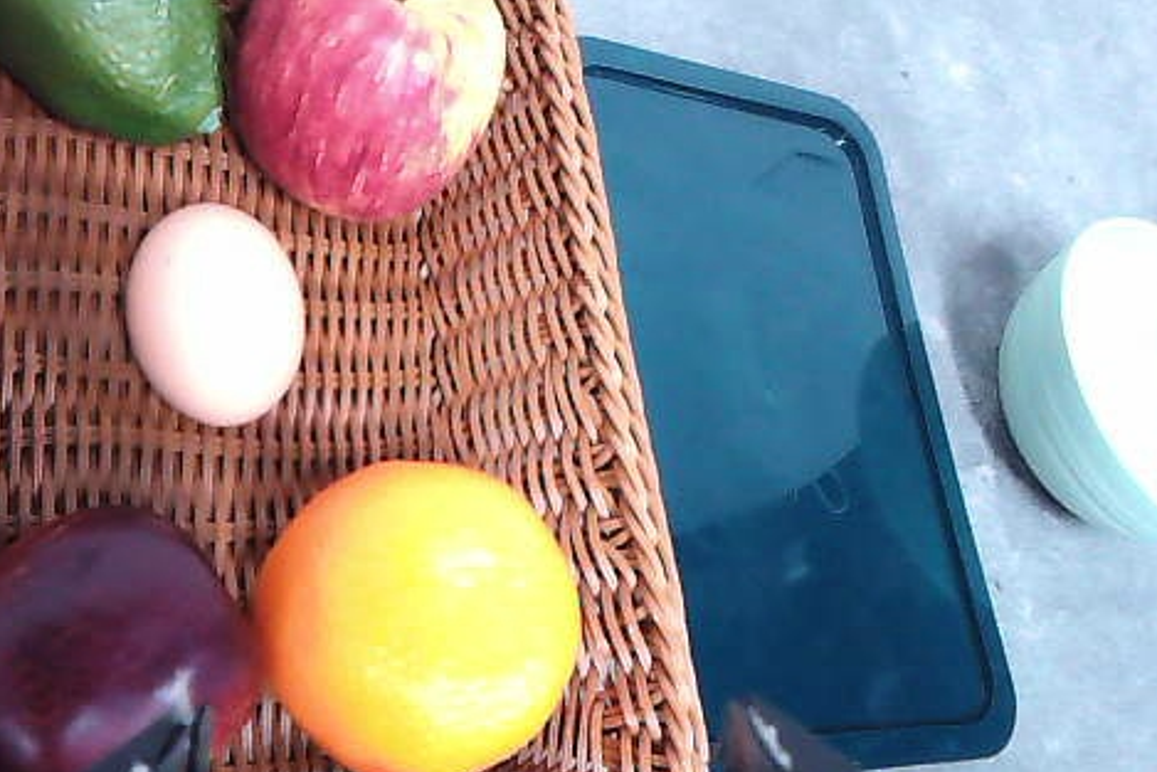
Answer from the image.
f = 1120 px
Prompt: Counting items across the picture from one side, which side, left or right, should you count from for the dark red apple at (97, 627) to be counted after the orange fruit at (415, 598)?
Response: Right.

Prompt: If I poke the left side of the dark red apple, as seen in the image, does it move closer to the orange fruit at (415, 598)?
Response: Yes.

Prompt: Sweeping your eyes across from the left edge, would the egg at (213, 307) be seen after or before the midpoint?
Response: Before.

